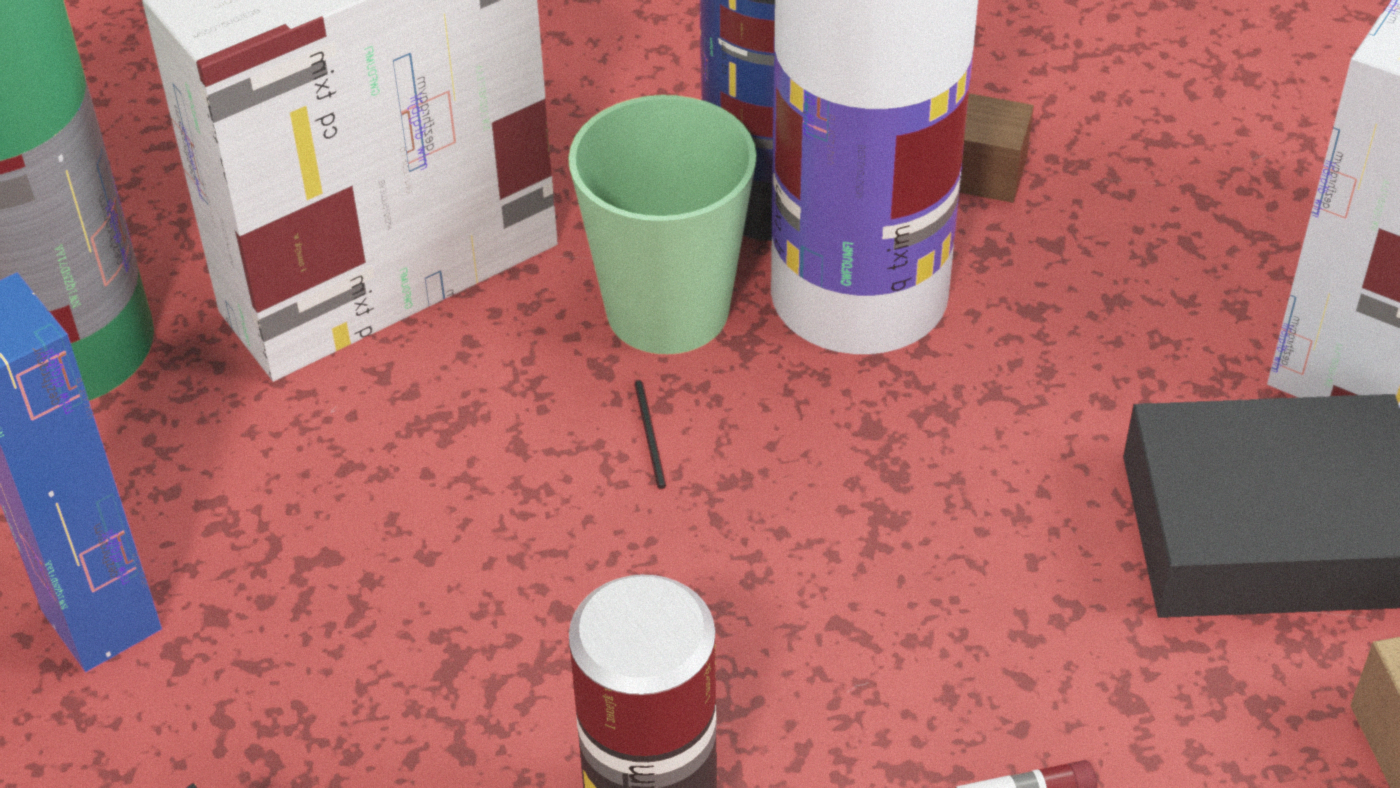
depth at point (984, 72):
123 centimeters
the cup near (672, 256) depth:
103 centimeters
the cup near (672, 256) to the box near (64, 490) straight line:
29 centimeters
